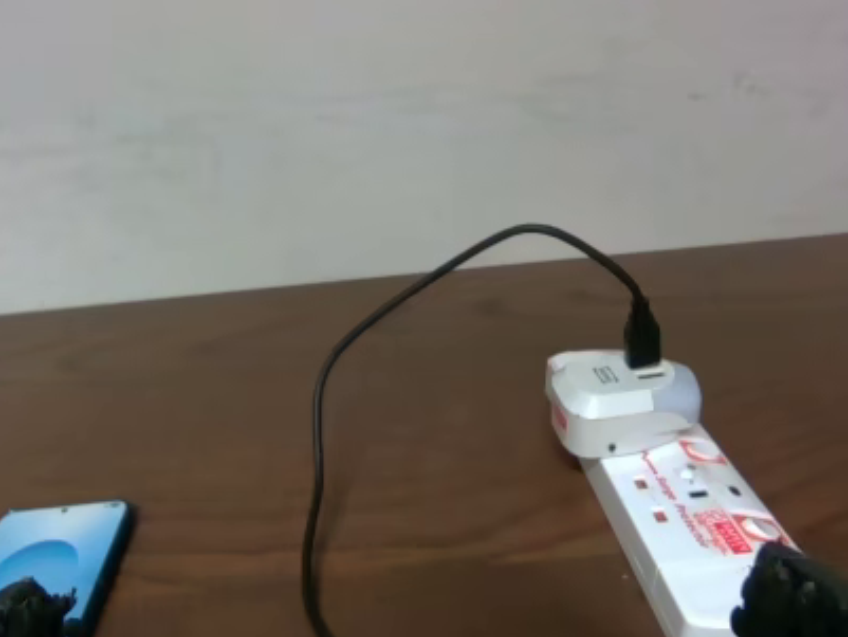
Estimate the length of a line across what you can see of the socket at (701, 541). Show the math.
Actual size ≈ 6.6 cm
Edge pixels: (637, 574), (766, 510)
Size in the image = √((766 - 637)² + (574 - 510)²) = 144 px
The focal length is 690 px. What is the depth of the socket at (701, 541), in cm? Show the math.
Depth = focal length × actual size / size in the image = 690 × 6.6 / 144 = 31.6 cm
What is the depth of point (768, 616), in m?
0.087
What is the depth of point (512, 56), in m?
0.527
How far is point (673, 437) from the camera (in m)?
0.340
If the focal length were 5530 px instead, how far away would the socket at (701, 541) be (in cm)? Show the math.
Depth = focal length × actual size / size in the image = 5530 × 6.6 / 144 = 253.5 cm
